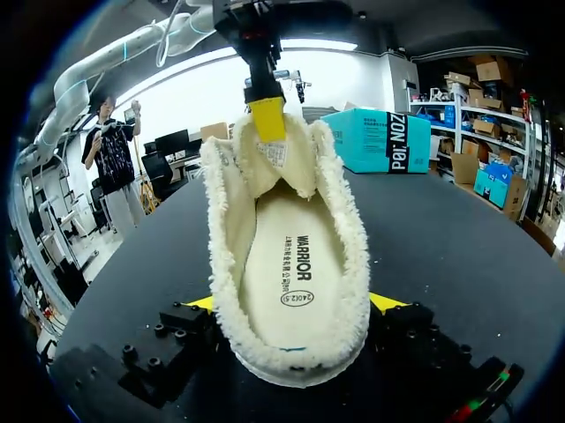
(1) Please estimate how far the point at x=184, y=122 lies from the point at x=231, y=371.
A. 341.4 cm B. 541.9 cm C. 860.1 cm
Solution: A
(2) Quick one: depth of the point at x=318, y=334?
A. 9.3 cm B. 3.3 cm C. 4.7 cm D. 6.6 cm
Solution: D
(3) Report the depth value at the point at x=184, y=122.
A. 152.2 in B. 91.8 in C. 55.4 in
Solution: B
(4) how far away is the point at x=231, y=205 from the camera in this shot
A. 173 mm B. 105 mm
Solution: B
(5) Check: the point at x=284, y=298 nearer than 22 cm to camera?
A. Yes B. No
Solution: A
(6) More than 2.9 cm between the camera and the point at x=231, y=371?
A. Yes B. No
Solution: A
